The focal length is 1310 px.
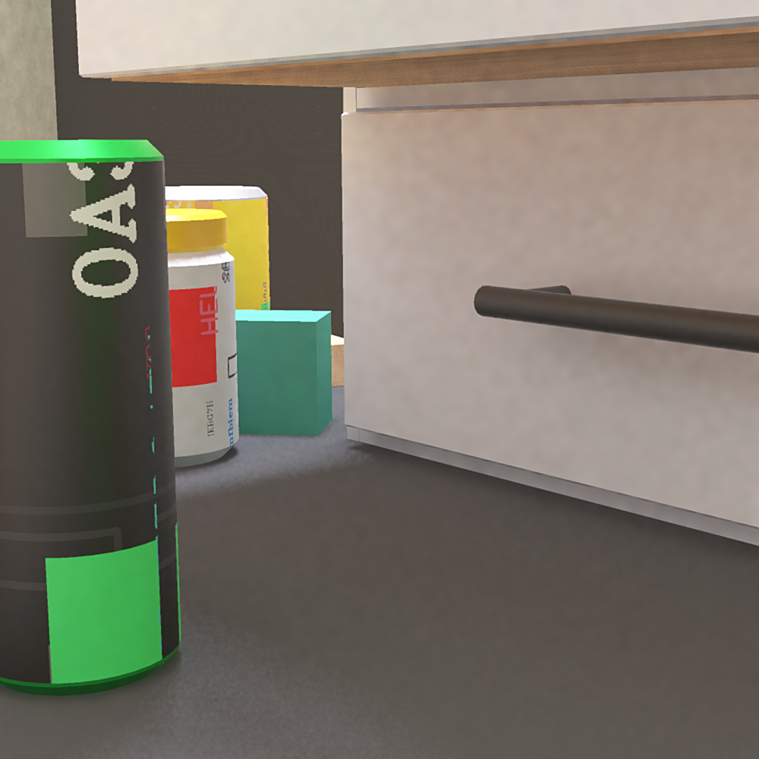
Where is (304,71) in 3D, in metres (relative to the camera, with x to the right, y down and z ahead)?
(-0.024, -0.100, 0.427)

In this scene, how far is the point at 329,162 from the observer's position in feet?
14.014

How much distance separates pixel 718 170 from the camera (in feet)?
1.369

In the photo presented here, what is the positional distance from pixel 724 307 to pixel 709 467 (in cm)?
5.4

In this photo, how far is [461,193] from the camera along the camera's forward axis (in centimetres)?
50.7

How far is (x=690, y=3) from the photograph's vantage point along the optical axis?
0.903ft

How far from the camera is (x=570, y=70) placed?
0.433m

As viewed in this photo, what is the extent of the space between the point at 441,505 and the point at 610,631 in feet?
0.438

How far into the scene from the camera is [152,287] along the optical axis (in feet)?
1.038

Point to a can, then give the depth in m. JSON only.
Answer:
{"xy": [85, 418], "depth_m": 0.307}

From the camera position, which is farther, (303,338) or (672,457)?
(303,338)

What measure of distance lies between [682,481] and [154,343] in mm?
205

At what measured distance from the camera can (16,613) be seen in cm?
31.5

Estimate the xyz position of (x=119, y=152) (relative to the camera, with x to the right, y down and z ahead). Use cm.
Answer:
(-6.0, -5.3, 30.4)

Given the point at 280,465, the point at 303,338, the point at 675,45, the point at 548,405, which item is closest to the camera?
the point at 675,45

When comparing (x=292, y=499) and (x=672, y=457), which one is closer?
(x=672, y=457)

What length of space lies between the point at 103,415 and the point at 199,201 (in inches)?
13.38

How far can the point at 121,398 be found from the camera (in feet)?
1.022
